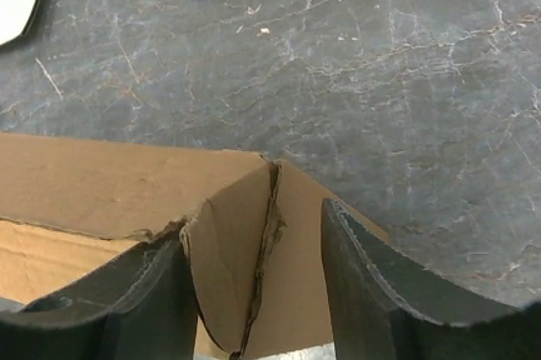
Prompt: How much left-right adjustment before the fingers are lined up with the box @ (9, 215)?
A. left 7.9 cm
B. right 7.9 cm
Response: A

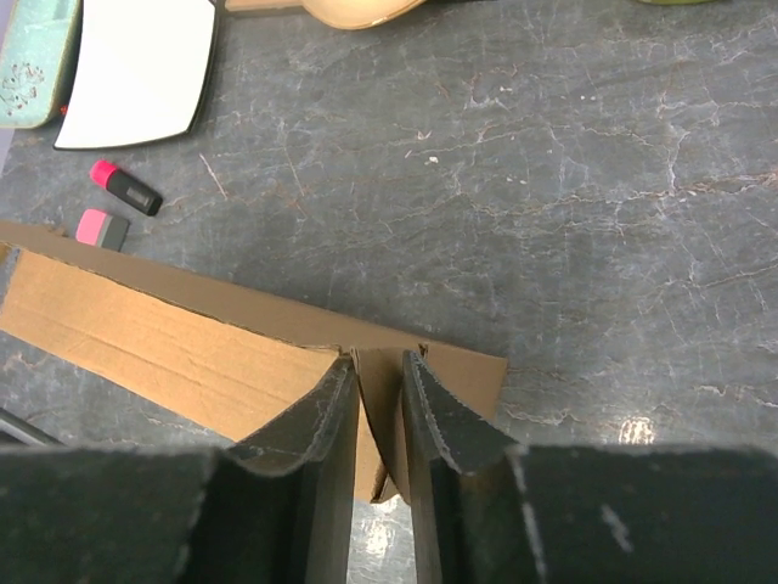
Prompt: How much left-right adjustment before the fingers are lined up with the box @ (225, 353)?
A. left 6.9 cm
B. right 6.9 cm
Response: A

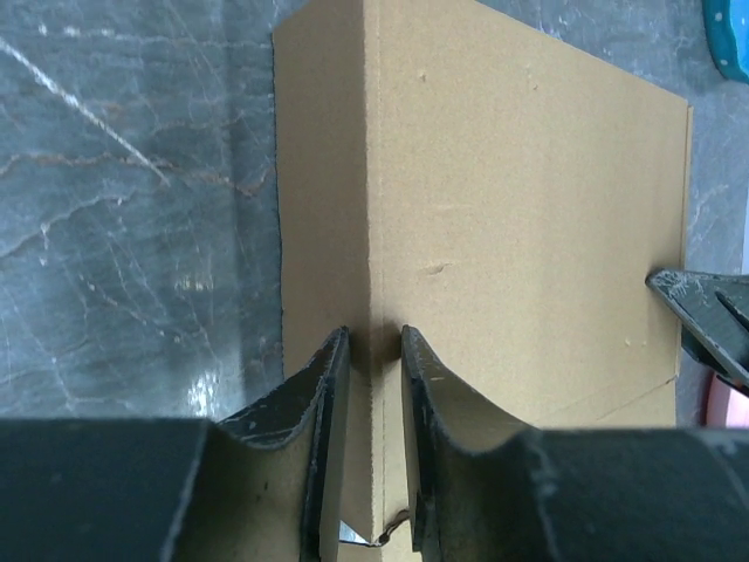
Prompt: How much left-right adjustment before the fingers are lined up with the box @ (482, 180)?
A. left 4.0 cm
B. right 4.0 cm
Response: B

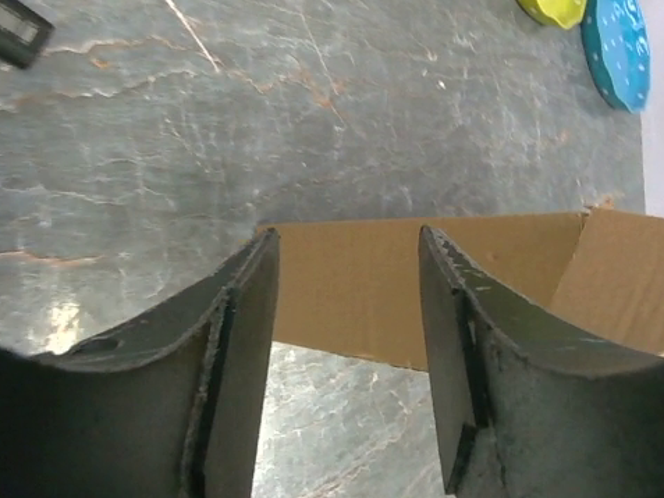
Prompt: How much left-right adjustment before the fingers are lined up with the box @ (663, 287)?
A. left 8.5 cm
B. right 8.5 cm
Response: B

